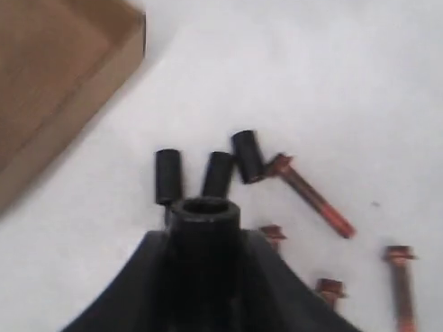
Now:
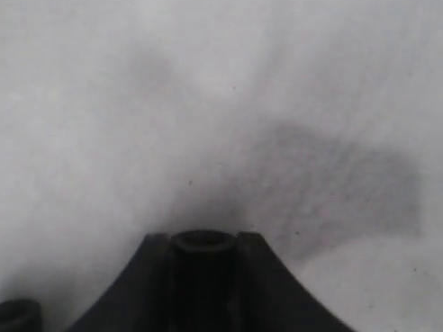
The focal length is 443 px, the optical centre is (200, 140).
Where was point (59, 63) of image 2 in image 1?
[185, 10]
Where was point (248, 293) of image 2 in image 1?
on the gripper
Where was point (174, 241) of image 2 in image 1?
on the gripper
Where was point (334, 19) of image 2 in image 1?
out of view
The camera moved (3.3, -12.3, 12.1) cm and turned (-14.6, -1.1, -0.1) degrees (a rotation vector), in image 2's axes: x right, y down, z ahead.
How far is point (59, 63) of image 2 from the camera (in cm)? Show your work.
Same point in image 1: (185, 10)
Lens distortion: small
With the camera's turn undone = (185, 10) rotated by (14.6, 1.1, 0.1) degrees = (193, -126)
Parallax in y = -126 - 63 = -189 px
Pixels from centre = -126 - 140 = -266 px
Depth = (focal length * move down - pixels from centre * move ahead) / parallax = (443 * (-12.3) - (-266) * 12.1) / (-189) = (-5448.9 - (-3218.6)) / (-189) = -2230.3 / (-189) = 11.8 cm
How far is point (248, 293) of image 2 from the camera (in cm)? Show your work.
Same point in image 1: it moves with the camera, so can't triangulate
Estimated depth ≈ 9.4 cm
